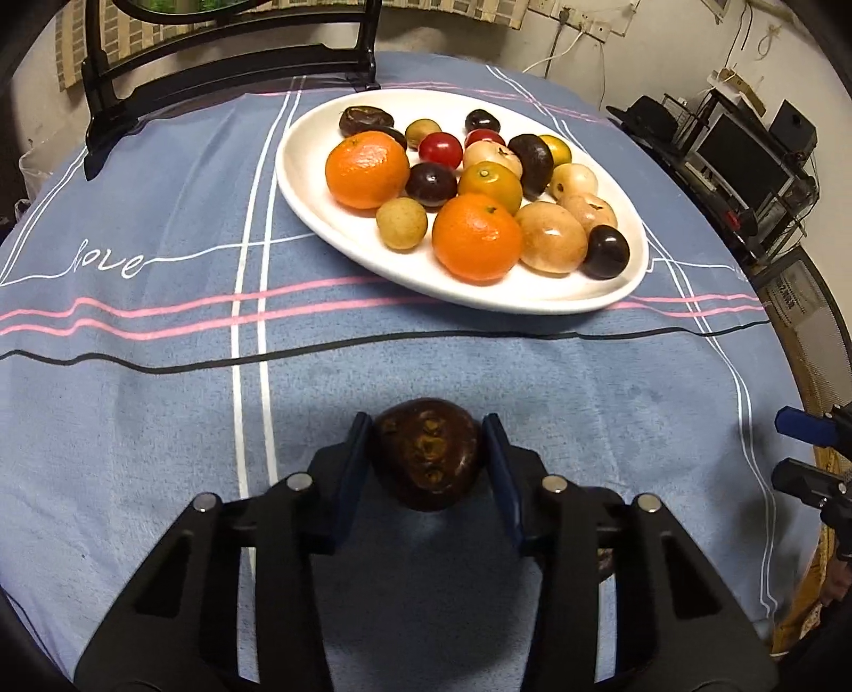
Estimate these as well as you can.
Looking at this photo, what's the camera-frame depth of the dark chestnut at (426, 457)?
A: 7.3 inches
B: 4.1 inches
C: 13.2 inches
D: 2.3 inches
B: 4.1 inches
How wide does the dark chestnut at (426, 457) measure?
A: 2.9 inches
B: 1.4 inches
B: 1.4 inches
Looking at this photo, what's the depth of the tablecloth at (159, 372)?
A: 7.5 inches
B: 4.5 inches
B: 4.5 inches
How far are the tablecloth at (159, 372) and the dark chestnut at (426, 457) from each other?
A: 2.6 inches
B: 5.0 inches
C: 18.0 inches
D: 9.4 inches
B: 5.0 inches
